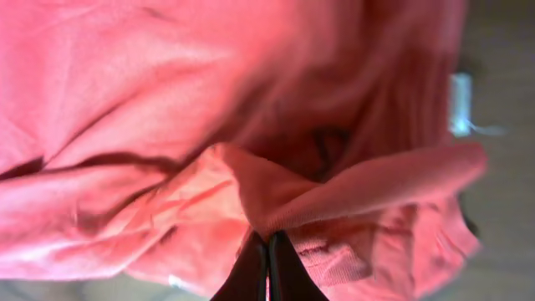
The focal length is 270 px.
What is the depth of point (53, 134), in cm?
20.4
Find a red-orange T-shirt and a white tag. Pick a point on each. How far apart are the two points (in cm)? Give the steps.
Red-orange T-shirt: at (167, 84), depth ≈ 17.2 cm
White tag: at (460, 105), depth ≈ 14.6 cm
Difference across the image ≈ 16.9 cm
Depth difference = 17.2 - 14.6 = 2.6 cm
Distance = sqrt(difference across the image^2 + depth difference^2) = sqrt(16.9^2 + 2.6^2) = 17.1 cm
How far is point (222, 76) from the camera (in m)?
0.166
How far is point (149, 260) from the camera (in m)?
0.215
